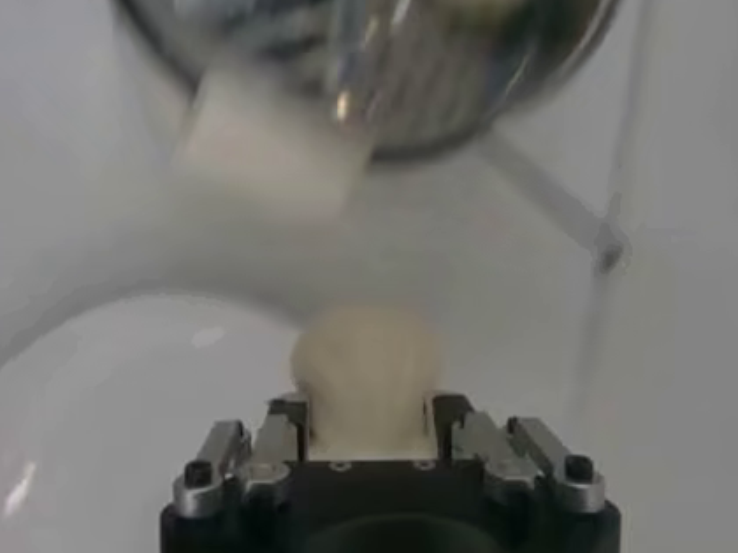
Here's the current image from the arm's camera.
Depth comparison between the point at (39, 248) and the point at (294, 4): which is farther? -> the point at (39, 248)
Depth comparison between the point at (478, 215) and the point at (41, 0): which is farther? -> the point at (478, 215)
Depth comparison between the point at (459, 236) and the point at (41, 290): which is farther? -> the point at (459, 236)
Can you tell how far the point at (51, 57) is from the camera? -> about 41.7 centimeters
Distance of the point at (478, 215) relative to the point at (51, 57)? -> about 36.9 centimeters
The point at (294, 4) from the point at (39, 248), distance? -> about 24.7 centimeters
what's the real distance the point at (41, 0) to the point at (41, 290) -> about 21.6 centimeters
